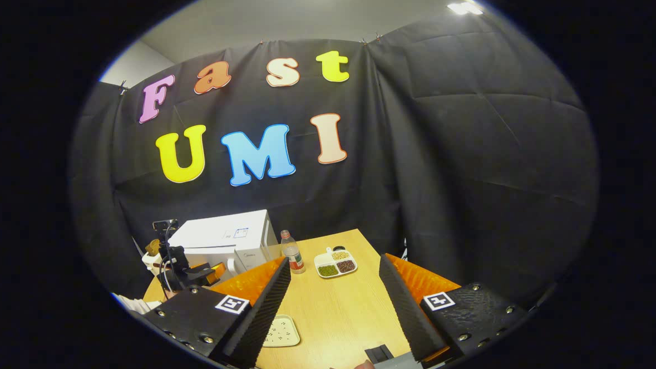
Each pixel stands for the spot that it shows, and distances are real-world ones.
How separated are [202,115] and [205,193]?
450 millimetres

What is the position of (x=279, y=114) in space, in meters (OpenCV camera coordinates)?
(-0.245, -0.392, 0.800)

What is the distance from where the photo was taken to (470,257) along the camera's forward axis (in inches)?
20.23

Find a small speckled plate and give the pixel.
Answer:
(284, 331)

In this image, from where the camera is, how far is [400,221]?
0.906m

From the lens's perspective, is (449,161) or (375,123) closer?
(449,161)

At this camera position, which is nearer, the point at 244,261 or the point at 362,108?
the point at 244,261

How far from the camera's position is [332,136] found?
89.4cm

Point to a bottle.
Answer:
(292, 254)

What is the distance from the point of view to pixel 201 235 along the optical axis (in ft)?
1.585

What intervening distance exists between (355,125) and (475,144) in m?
0.619

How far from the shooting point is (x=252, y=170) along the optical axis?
2.642 ft

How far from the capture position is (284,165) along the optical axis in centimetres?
84.8

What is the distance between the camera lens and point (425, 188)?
72.2cm

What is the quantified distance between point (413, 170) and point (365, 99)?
535 mm

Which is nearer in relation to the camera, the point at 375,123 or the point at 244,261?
the point at 244,261

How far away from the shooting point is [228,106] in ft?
2.316

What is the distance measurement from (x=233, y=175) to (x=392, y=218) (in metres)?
0.869

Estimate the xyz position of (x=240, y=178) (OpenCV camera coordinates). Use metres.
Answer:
(-0.426, -0.034, 0.792)
